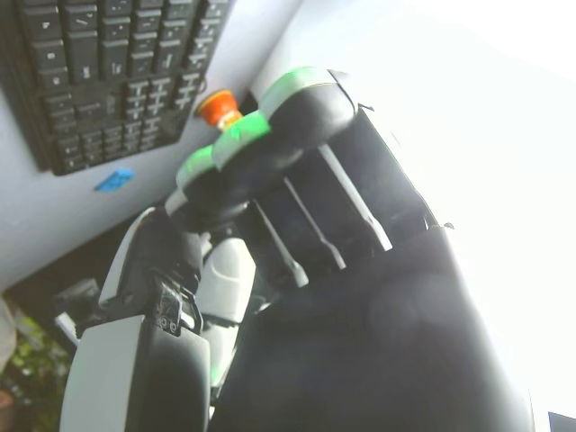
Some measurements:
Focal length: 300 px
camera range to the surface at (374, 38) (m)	0.38
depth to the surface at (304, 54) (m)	0.43
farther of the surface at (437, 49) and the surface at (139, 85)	surface at (437, 49)
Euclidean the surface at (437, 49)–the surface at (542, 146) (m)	0.17
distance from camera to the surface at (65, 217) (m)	0.47
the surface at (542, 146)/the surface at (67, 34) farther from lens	surface at (542, 146)
